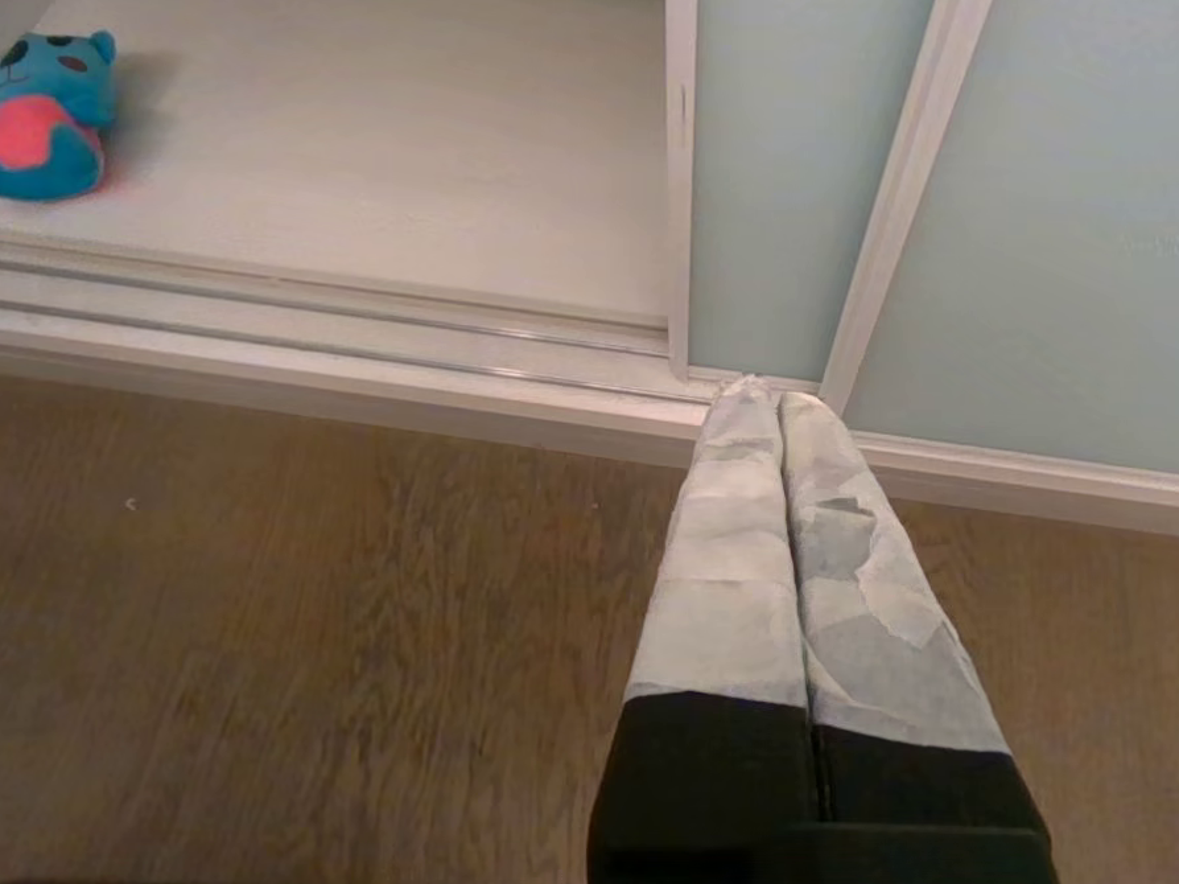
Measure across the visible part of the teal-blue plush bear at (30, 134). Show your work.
True size ≈ 14.1 cm
Endpoints: (29, 200), (32, 35)
Apparent size = sqrt((32 - 29)^2 + (200 - 35)^2) = 165 px
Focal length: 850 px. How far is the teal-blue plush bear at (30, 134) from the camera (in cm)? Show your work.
Depth = focal length * true size / apparent size = 850 * 14.1 / 165 = 72.6 cm
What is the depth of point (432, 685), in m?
0.67
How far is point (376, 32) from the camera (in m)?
0.87
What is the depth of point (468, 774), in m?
0.64
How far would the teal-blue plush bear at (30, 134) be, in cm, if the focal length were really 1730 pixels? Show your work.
Depth = focal length * true size / apparent size = 1730 * 14.1 / 165 = 147.8 cm
